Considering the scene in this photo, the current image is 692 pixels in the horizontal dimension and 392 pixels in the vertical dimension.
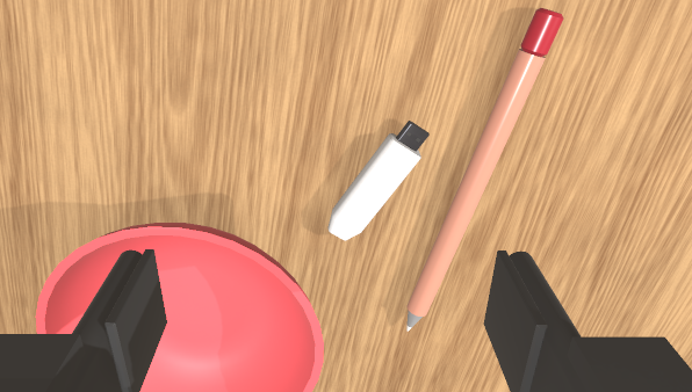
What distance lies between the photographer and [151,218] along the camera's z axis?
182 millimetres

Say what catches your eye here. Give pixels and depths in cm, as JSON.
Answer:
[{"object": "pen", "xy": [484, 158], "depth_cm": 16.6}, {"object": "plug", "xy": [376, 181], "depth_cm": 16.8}, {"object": "bowl", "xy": [213, 334], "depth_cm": 20.2}]

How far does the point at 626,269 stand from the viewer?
0.197 metres

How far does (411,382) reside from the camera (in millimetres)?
222

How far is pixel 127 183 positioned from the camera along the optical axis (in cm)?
17.5

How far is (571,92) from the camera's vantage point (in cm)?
16.5

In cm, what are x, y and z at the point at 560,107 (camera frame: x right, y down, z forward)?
(6.7, -2.8, 16.7)

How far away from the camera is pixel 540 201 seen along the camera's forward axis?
182 millimetres

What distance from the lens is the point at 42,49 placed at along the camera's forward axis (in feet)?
0.502

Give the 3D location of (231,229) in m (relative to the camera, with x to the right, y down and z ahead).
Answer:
(-0.041, 0.012, 0.184)

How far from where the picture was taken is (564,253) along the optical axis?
193 millimetres
